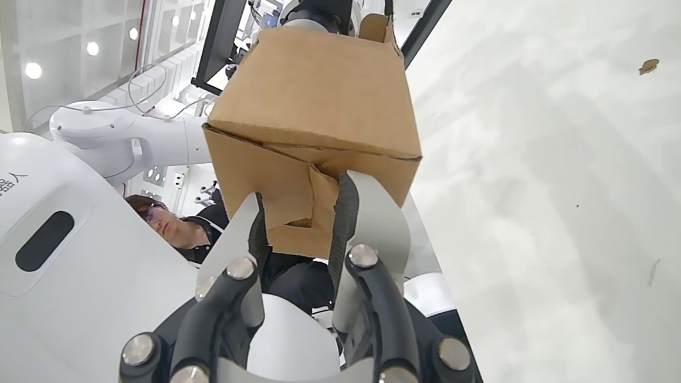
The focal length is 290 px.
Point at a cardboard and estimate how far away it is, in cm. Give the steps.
Position in the image: (311, 107)
Edge pixels: (212, 161), (414, 118)
Size in the image = sqrt((414 - 212)^2 + (161 - 118)^2) = 207 px
Actual size ≈ 9.0 cm
Distance = focal length * actual size / size in the image = 290 * 9.0 / 207 = 12.6 cm
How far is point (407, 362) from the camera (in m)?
0.061
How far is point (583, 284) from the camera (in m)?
0.184
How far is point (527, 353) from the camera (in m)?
0.201
